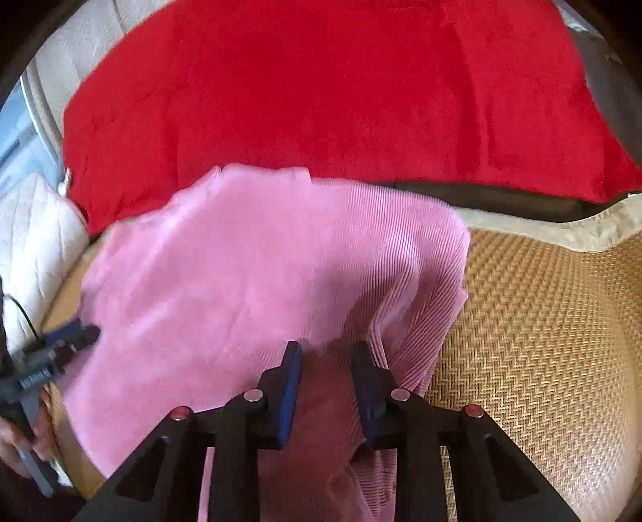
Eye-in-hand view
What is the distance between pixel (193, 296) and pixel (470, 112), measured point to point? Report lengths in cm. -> 32.7 cm
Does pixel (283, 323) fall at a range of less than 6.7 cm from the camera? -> no
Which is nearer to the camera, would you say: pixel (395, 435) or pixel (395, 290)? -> pixel (395, 435)
